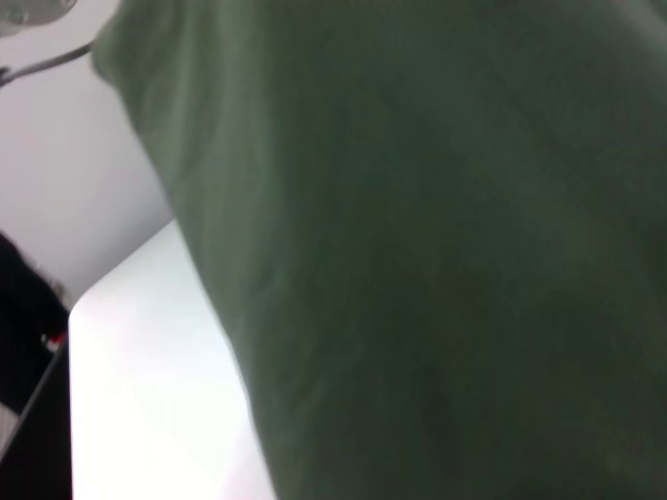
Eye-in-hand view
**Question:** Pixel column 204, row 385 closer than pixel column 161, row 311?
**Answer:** yep

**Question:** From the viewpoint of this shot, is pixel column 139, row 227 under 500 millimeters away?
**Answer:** nope

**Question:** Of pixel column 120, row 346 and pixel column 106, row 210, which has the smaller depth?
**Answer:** pixel column 120, row 346

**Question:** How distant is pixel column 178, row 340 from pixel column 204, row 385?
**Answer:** 83 millimeters

